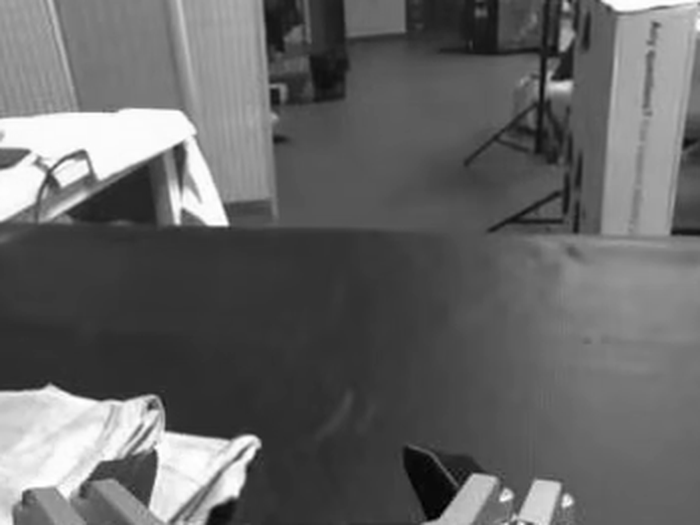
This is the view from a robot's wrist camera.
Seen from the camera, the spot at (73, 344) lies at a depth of 47 cm.
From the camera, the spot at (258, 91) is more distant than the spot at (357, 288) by 213 cm.
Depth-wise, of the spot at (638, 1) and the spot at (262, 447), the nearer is the spot at (262, 447).
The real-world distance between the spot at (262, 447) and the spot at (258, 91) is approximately 244 cm.
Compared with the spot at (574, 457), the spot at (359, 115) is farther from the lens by 406 cm.
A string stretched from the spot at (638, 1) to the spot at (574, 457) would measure 107 cm.
